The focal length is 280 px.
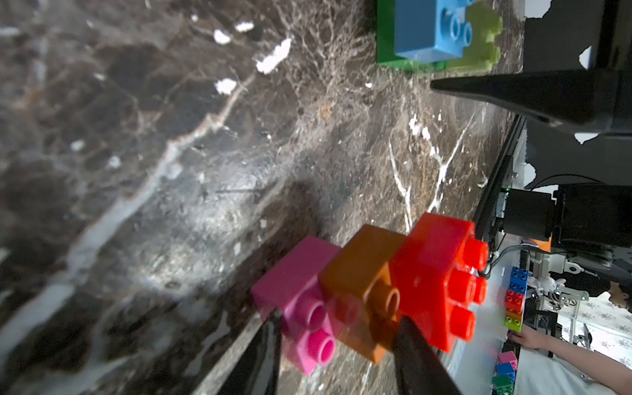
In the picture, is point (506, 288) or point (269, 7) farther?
point (506, 288)

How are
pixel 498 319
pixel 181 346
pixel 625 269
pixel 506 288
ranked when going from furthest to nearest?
pixel 506 288, pixel 498 319, pixel 625 269, pixel 181 346

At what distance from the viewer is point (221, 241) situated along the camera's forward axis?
9.4cm

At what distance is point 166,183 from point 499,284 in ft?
2.051

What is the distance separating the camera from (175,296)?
0.086 metres

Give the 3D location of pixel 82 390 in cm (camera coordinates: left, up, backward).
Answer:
(5.5, -4.2, -7.4)

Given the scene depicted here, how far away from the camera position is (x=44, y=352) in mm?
67

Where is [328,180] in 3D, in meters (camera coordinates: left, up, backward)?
(-0.006, 0.008, -0.128)

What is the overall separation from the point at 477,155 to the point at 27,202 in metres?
0.362

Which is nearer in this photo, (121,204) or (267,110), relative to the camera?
(121,204)

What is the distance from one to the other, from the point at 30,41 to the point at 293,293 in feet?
0.281

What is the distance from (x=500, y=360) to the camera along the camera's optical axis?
640mm

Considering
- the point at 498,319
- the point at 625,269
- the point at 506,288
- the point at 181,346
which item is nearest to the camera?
the point at 181,346

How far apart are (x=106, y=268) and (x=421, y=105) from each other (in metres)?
0.187

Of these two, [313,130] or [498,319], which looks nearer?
[313,130]

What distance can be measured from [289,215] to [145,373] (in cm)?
6.0

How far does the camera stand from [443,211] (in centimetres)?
25.2

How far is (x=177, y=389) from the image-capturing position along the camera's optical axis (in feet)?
0.302

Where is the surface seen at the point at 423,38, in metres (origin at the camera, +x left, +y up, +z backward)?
(-0.044, 0.060, -0.106)

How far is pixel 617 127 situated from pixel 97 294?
0.179 m

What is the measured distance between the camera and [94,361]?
7.5 centimetres

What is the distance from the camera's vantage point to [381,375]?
0.657ft

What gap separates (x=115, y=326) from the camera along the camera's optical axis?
0.077m
